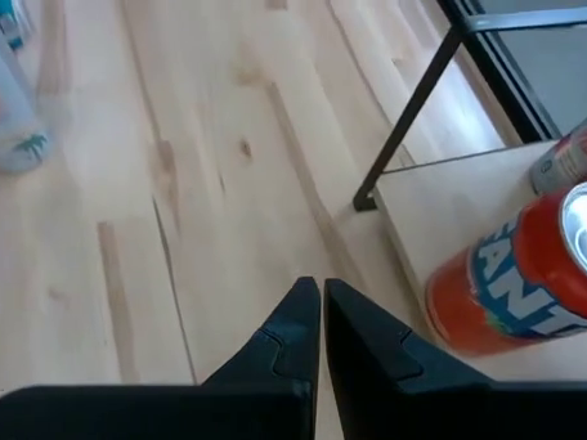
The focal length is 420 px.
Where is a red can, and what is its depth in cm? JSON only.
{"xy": [573, 268], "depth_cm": 16.7}
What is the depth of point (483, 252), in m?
0.216
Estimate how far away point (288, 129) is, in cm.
37.8
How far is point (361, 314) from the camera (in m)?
0.082
